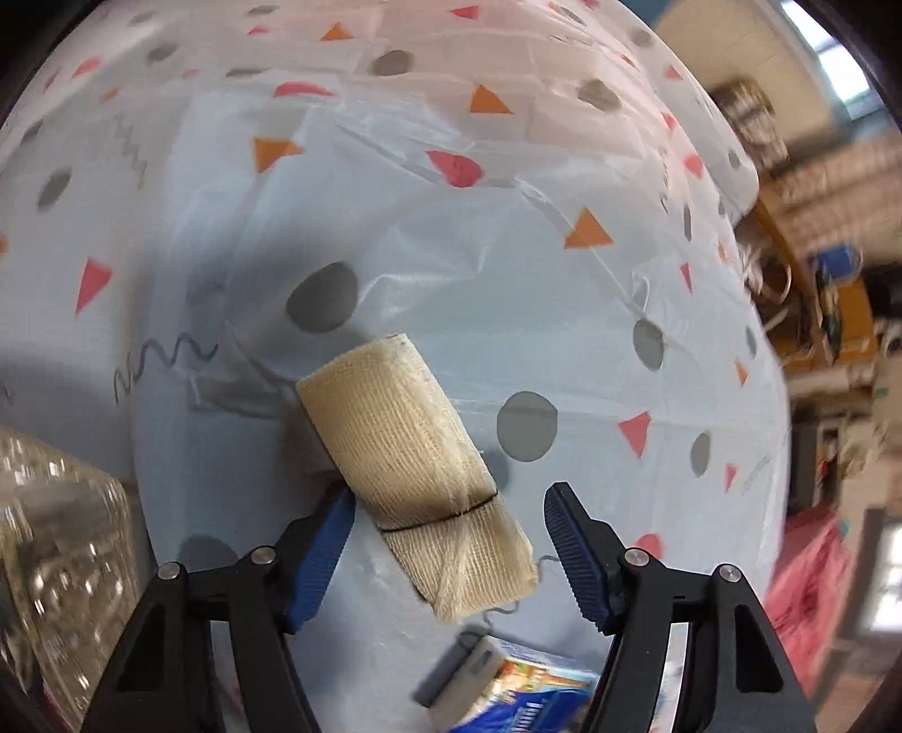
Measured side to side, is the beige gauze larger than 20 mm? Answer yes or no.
Yes
